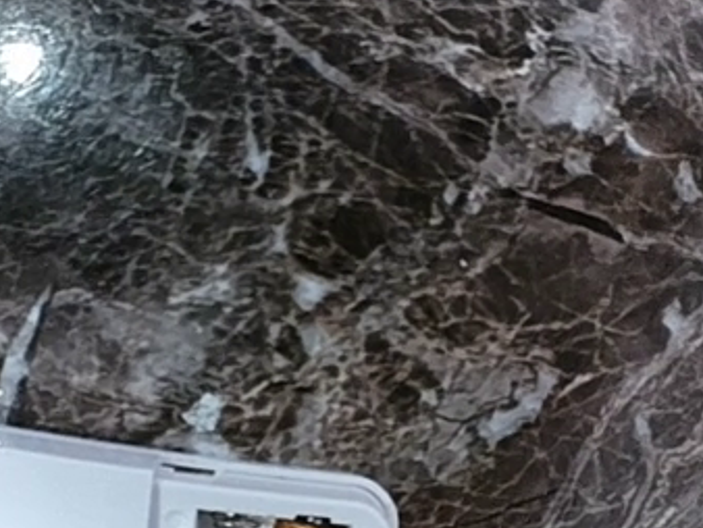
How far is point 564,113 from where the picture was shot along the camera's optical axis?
110 mm

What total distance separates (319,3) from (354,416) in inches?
2.54

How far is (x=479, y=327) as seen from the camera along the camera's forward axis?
0.109 m

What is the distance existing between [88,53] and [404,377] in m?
0.071

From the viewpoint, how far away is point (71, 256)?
0.342ft

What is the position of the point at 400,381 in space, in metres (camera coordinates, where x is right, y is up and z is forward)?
(0.008, -0.018, 0.108)

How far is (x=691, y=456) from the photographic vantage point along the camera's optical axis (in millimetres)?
112

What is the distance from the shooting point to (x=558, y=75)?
110 mm

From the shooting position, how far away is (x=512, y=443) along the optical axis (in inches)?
4.30

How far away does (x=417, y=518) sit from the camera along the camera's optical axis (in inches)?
4.26

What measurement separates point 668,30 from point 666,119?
0.053 feet

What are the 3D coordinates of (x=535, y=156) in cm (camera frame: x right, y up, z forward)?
(2.9, 1.7, 10.9)

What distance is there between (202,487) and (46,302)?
0.126 ft

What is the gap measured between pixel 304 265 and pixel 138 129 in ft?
0.109

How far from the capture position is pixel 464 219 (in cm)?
10.9

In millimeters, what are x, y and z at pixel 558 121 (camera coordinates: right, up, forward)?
(33, 23, 110)

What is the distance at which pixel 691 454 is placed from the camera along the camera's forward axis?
0.366 ft

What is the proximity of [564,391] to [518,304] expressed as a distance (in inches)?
0.64
